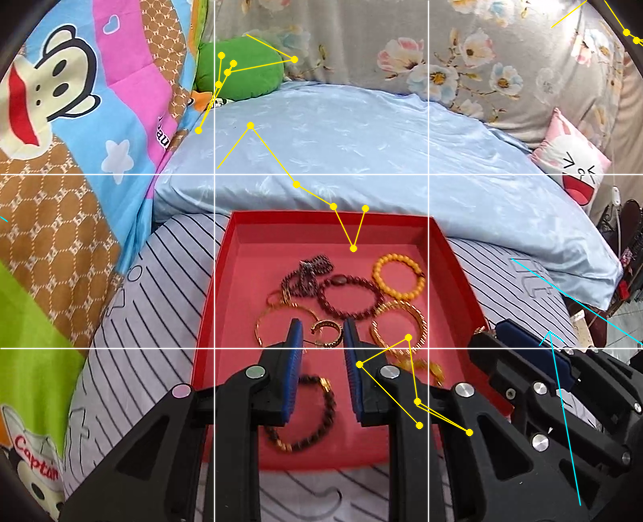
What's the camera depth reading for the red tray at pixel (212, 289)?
19.1 cm
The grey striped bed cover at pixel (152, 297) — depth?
22.6 cm
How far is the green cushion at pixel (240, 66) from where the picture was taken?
59.6 cm
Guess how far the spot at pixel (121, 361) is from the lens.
17.0 cm
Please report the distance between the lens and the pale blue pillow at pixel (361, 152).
41.0 cm
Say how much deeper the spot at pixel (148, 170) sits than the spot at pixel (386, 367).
21.4 cm
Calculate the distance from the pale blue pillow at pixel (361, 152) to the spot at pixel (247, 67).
58.8 cm
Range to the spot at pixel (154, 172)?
30.6 cm
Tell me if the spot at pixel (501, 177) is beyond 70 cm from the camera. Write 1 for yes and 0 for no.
0
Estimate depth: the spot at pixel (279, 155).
37.1 cm
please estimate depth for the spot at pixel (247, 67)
61.1 cm
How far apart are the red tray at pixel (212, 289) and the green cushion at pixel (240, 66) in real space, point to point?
79.6 cm
